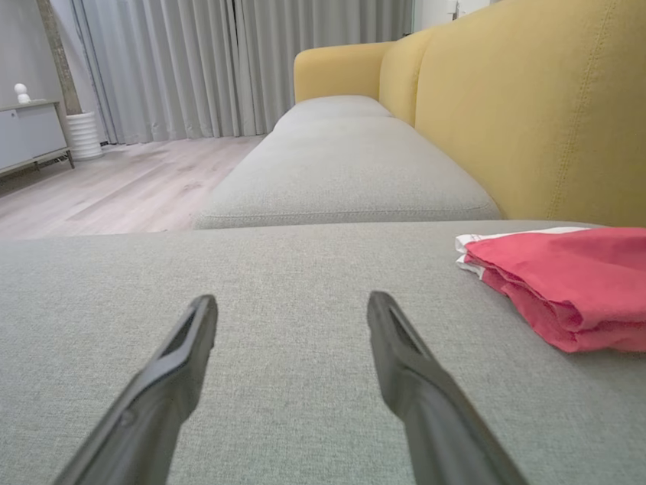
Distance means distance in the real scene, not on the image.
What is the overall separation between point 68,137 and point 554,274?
133.60 inches

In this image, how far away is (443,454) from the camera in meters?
0.07

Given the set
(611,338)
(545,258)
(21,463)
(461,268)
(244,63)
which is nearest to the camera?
(21,463)

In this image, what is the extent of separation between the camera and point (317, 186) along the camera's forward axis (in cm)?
71.5

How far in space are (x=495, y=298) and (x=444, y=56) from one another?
3.603 ft

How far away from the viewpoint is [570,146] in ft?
1.90

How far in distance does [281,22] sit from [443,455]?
152.67 inches

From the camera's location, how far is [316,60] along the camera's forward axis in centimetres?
271.3

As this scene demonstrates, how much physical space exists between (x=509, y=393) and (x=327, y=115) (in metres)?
1.64

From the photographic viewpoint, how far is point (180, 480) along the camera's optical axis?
6.88 inches

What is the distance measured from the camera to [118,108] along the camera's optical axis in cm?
365.4

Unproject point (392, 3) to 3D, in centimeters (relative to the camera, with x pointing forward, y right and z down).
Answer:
(334.8, 57.1, -198.5)

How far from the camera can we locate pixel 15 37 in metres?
2.65

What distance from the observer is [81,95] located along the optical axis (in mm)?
3296

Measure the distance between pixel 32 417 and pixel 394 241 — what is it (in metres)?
0.35

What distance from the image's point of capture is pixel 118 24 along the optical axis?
339.6 centimetres

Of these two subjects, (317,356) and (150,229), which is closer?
(317,356)

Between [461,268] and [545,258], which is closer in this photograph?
[545,258]

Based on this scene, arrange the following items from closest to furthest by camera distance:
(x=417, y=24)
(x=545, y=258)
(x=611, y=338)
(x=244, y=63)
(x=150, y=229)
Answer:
1. (x=611, y=338)
2. (x=545, y=258)
3. (x=150, y=229)
4. (x=417, y=24)
5. (x=244, y=63)

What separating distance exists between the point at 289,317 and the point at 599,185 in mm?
528

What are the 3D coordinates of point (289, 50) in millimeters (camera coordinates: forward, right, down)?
(3478, -306, -1698)

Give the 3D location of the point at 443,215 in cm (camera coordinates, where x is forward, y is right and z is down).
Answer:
(64.9, 19.8, -4.3)

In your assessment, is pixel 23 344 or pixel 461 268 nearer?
pixel 23 344
